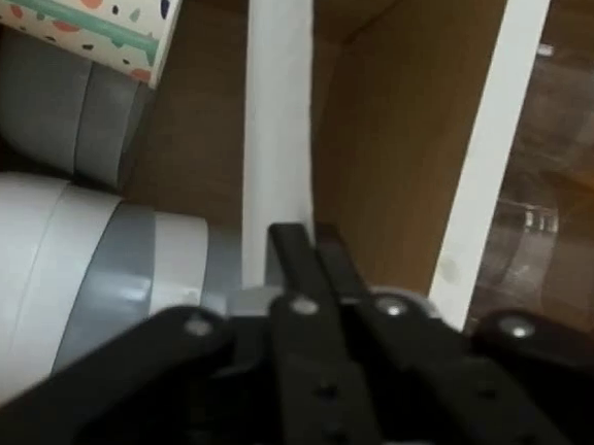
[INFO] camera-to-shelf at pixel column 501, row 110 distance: 34.8 centimeters
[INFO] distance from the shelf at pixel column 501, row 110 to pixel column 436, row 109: 5.9 centimeters
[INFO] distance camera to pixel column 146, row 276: 47.5 centimeters
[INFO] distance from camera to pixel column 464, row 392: 10.2 centimeters
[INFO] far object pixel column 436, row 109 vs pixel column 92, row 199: pixel column 92, row 199
